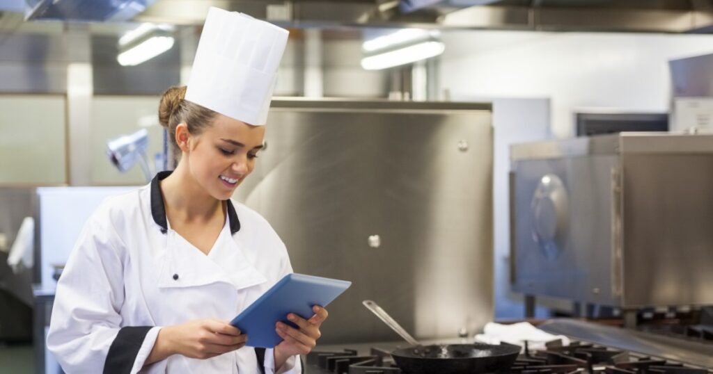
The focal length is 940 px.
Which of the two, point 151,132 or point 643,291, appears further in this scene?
point 151,132

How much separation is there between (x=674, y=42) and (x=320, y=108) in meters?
3.62

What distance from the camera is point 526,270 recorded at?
10.9 feet

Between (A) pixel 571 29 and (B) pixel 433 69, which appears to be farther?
(B) pixel 433 69

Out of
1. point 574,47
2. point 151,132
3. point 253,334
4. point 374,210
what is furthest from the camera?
point 151,132

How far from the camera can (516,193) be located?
135 inches

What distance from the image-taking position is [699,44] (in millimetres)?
5262

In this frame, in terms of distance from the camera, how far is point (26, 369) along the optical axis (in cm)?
623

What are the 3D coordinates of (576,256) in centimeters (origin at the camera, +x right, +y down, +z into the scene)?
(70, 22, 298)

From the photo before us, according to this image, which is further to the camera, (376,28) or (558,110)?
(558,110)

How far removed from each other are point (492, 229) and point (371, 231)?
0.36 metres

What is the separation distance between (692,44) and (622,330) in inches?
125

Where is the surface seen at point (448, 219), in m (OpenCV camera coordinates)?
(0.25, 0.09, 2.59)

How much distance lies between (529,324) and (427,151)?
54cm

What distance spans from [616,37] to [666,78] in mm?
635

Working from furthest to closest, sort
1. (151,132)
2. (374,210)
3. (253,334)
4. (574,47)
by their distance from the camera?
1. (151,132)
2. (574,47)
3. (374,210)
4. (253,334)

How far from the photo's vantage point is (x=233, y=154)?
1.54 m

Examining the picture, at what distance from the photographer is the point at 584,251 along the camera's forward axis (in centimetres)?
293

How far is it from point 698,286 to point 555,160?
0.62m

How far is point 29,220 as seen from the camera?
21.0ft

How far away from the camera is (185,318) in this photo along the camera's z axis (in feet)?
5.18

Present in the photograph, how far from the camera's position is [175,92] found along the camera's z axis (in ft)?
5.60

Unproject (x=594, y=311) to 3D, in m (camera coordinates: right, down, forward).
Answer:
(0.85, 0.45, 3.35)
